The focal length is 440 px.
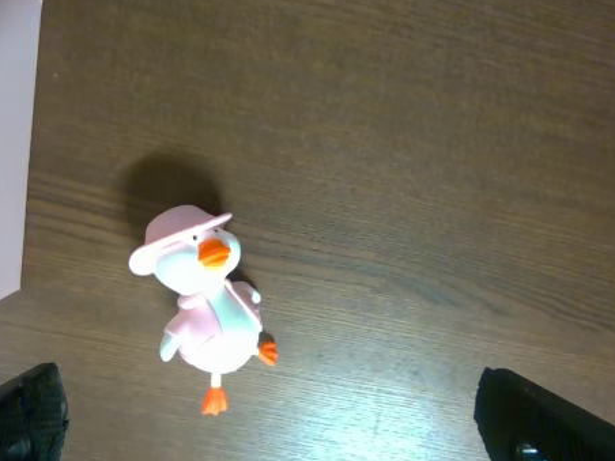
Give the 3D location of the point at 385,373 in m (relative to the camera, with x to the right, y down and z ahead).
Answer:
(0.056, 0.104, 0.326)

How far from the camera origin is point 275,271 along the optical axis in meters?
0.304

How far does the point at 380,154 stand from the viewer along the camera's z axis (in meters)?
0.304

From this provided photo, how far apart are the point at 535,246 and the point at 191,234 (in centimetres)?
24.6

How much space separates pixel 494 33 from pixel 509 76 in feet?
0.102

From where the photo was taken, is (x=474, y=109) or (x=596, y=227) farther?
(x=596, y=227)

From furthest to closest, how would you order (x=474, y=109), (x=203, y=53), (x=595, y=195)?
(x=595, y=195) → (x=474, y=109) → (x=203, y=53)

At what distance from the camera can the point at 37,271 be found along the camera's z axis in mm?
280

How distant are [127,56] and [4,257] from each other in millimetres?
145

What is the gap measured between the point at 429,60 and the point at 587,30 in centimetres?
11.4

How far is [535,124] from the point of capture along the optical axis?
31.8 centimetres

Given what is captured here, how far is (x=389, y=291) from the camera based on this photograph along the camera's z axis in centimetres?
31.8

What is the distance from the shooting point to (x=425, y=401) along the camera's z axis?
0.334 m

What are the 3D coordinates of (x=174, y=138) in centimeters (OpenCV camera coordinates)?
(-8.7, -6.0, 28.2)

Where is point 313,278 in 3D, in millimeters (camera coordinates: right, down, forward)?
(4, 33, 309)

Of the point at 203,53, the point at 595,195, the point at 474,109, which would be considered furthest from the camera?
the point at 595,195

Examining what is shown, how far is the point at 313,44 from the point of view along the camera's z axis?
0.945 feet

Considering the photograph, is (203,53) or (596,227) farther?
(596,227)

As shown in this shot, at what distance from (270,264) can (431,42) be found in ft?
0.605

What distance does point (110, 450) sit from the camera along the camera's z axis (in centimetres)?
30.4

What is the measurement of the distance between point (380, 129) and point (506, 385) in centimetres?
23.5

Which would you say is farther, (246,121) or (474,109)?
(474,109)

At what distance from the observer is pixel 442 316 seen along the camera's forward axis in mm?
327
